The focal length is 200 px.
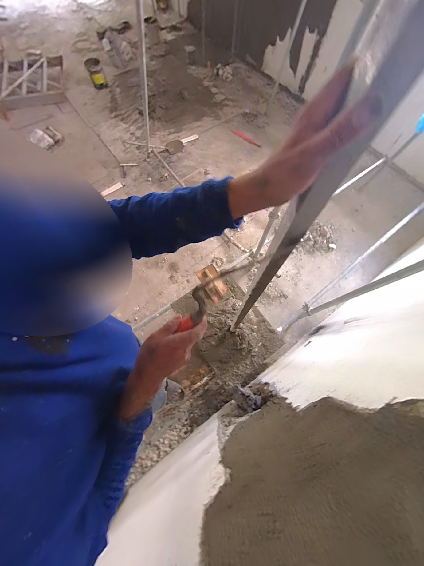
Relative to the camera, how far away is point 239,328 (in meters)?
1.295

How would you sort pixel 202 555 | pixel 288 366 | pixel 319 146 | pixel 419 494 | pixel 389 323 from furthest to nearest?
pixel 288 366 → pixel 389 323 → pixel 202 555 → pixel 419 494 → pixel 319 146

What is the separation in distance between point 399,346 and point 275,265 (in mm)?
910

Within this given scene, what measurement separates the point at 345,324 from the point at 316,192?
1.747 meters

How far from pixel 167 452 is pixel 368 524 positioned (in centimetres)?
177.0

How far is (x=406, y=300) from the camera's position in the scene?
47.15 inches

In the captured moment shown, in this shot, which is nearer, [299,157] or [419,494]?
[299,157]

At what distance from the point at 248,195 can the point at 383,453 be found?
735 millimetres

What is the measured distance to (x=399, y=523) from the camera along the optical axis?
37.9 centimetres

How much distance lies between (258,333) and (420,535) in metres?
1.001

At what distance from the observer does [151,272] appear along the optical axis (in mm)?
2321

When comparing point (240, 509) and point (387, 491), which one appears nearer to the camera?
point (387, 491)

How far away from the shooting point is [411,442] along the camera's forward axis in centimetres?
48.7

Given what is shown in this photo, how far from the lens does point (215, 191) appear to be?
22.7 centimetres

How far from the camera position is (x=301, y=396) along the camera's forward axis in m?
1.051

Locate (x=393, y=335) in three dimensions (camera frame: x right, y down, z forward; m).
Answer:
(0.904, 0.260, 0.974)

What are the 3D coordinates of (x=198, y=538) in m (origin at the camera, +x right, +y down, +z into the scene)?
(-0.046, 0.871, 0.666)

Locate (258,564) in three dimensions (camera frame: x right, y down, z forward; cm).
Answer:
(11.3, 67.9, 47.2)

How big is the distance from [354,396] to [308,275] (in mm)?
1795

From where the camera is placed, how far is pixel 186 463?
128.1cm

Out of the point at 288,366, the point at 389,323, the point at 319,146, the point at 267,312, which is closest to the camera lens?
the point at 319,146

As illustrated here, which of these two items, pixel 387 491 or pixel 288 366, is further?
pixel 288 366

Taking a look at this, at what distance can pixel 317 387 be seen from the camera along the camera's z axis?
1.021 m
